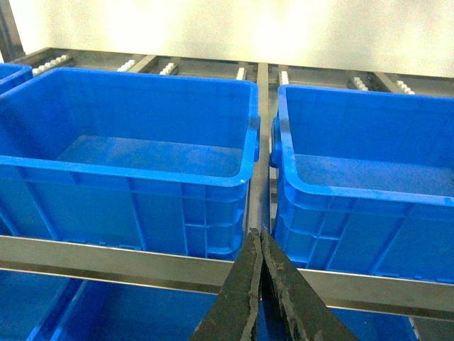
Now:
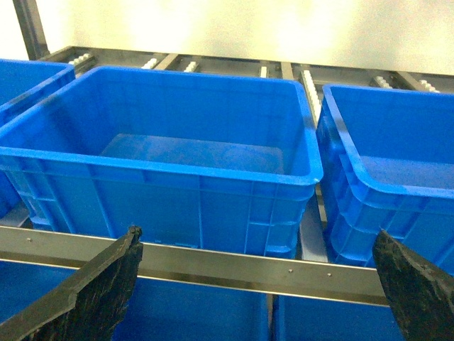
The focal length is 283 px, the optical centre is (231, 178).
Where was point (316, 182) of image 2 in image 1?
[241, 183]
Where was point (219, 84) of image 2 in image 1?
[177, 85]
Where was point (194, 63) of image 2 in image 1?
[171, 64]
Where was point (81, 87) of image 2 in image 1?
[33, 88]
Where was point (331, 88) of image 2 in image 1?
[287, 89]
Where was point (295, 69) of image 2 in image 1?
[273, 70]
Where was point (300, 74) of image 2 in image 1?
[278, 75]
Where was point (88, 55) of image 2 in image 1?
[65, 57]
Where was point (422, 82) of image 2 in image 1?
[398, 82]
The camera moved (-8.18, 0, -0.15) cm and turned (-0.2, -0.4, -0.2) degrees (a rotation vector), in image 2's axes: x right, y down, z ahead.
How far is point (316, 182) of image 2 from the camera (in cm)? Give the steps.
Same point in image 1: (241, 183)
Lens distortion: small
Corrected for the turn = (241, 183) rotated by (0.2, 0.4, 0.2) degrees = (243, 182)
Shift in x = 243 - 316 = -73 px
Pixels from centre = 243 - 231 = 12 px
Depth = (focal length × move right - pixels from centre × move ahead) / shift = (283 × (-8.18) - 12 × (-0.15)) / (-73) = (-2314.94 - (-1.8)) / (-73) = -2313.14 / (-73) = 31.7 cm
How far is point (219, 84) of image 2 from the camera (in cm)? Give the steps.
Same point in image 1: (177, 85)
Lens distortion: small
Corrected for the turn = (177, 85) rotated by (0.2, 0.4, 0.2) degrees = (179, 84)
Shift in x = 179 - 219 = -40 px
Pixels from centre = 179 - 231 = -52 px
Depth = (focal length × move right - pixels from centre × move ahead) / shift = (283 × (-8.18) - (-52) × (-0.15)) / (-40) = (-2314.94 - 7.8) / (-40) = -2322.74 / (-40) = 58.1 cm
